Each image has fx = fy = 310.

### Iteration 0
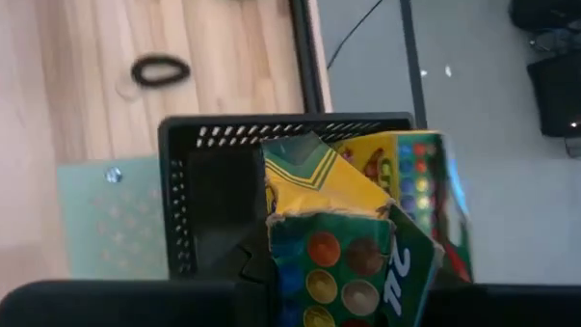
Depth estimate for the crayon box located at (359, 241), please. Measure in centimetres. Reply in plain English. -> About 6.9cm from the camera.
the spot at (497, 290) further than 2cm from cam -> yes
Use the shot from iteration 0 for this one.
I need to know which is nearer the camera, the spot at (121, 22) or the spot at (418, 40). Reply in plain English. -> Closer: the spot at (121, 22)
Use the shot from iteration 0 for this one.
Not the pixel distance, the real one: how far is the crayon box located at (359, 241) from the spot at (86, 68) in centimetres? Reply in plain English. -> ~35.0cm

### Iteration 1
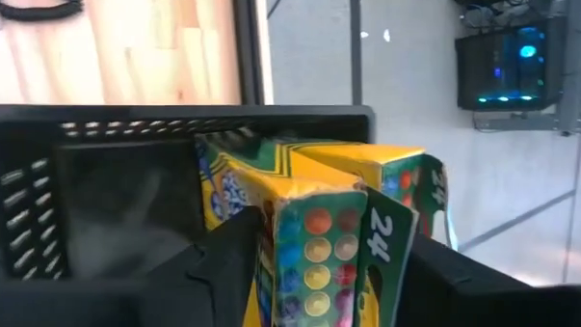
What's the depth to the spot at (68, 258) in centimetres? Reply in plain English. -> Maybe 13.3cm.
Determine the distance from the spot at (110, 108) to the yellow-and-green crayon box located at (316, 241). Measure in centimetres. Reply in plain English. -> It's about 7.7cm.
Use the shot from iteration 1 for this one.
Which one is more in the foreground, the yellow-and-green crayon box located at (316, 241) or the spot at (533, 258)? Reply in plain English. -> the yellow-and-green crayon box located at (316, 241)
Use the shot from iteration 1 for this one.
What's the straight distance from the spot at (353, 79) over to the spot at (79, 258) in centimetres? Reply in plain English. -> Somewhere around 152.2cm.
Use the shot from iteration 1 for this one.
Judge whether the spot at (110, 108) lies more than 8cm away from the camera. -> yes
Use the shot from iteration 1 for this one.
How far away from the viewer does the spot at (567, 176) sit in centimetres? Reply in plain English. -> I'd estimate 341.4cm.
